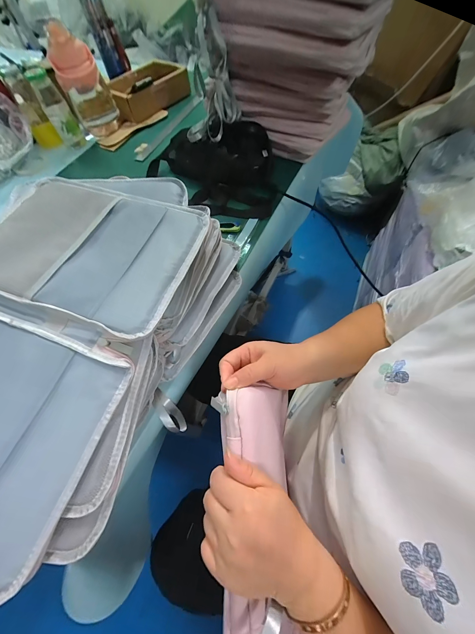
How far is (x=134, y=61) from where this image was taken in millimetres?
1506

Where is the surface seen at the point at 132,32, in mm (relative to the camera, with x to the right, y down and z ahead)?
(-578, -1563, 1359)

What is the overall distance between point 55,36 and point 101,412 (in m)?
0.82

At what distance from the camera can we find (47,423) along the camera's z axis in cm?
26.2

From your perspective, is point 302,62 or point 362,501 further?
point 302,62

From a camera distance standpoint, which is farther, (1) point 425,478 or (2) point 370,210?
(2) point 370,210

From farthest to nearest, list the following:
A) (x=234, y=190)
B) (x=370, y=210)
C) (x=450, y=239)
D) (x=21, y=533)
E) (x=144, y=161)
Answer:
(x=370, y=210) → (x=450, y=239) → (x=144, y=161) → (x=234, y=190) → (x=21, y=533)

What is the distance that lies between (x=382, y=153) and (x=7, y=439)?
1.64 m

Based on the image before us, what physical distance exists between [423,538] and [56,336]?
39.5 cm

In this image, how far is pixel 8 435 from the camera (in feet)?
0.84

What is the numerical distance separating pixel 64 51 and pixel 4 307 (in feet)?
2.19

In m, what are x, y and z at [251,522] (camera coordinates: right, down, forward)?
(0.012, 0.173, 0.208)

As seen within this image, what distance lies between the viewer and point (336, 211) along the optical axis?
1.42 m

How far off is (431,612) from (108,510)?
0.889 ft

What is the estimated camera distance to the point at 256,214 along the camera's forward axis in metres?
0.53

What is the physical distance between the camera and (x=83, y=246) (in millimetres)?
355

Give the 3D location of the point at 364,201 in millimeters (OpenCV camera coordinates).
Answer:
(675, -610, 1313)

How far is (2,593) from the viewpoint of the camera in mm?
208

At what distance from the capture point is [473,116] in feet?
3.00

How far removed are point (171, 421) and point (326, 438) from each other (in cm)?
22.6

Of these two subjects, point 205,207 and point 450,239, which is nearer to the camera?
point 205,207

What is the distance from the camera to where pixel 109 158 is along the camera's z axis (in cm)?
66.7

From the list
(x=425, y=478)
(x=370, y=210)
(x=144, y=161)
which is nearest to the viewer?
(x=425, y=478)
